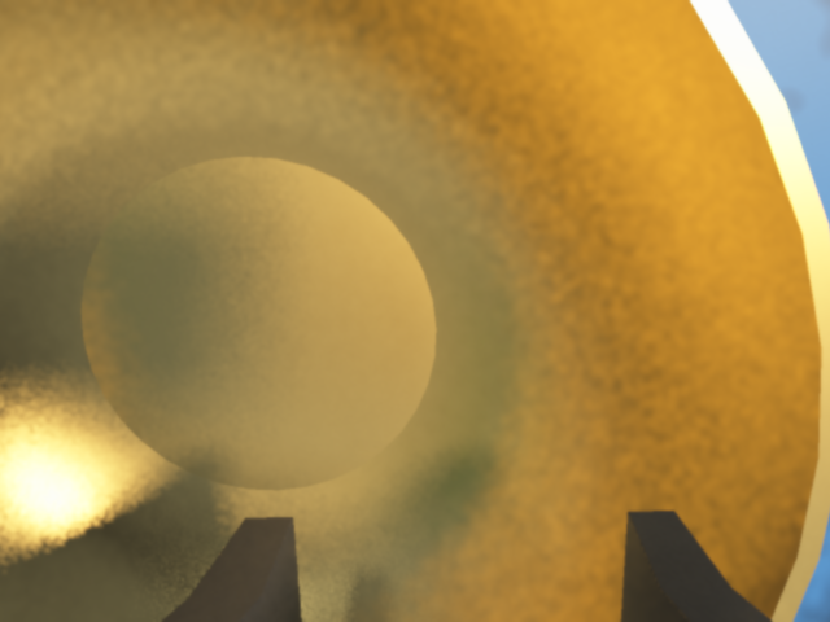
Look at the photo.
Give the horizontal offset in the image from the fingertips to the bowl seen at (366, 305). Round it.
left: 2 cm
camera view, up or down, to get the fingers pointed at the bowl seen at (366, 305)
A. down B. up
B
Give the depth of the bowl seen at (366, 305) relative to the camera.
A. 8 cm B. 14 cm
B
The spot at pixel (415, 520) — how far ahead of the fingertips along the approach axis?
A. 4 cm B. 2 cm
A
